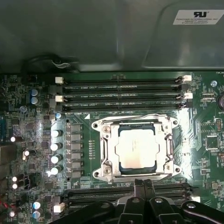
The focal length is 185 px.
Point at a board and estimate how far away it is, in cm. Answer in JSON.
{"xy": [207, 187], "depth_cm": 21.8}
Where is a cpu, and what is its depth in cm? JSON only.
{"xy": [137, 148], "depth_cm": 20.8}
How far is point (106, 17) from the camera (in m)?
0.118
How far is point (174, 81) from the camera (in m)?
0.222
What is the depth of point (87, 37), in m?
0.145
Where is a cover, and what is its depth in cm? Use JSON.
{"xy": [168, 154], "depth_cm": 21.3}
